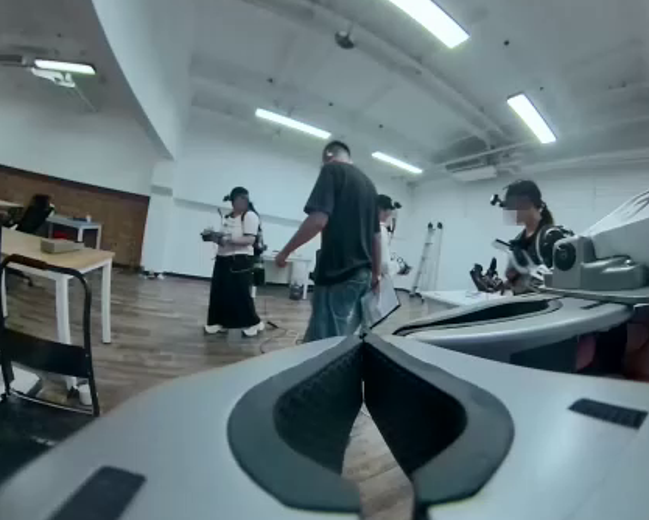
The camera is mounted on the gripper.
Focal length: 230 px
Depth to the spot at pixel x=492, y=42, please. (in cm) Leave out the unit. 157.5
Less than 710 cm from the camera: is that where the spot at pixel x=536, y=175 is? yes
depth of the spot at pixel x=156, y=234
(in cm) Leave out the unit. 395.8
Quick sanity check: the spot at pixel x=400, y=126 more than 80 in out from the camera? yes
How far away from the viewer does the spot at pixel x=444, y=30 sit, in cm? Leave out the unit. 113.1
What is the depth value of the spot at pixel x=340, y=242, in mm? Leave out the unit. 1188
